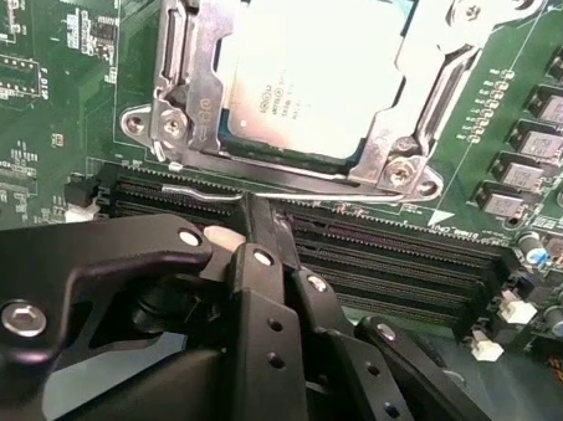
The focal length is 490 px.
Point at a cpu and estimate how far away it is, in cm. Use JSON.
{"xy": [318, 66], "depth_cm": 13.1}
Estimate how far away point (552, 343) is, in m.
0.193
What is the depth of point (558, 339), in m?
0.192
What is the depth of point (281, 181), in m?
0.162
